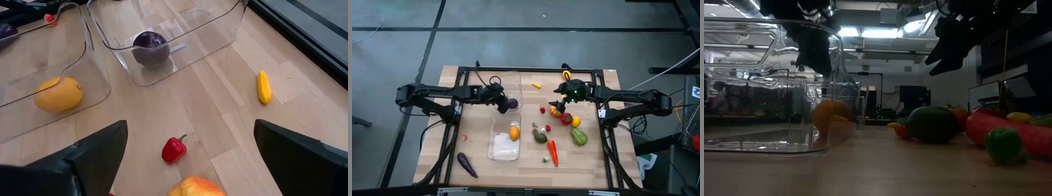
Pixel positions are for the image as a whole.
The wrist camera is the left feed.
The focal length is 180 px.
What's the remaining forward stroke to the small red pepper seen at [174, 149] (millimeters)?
roughly 107 millimeters
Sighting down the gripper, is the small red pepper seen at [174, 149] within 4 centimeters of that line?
no
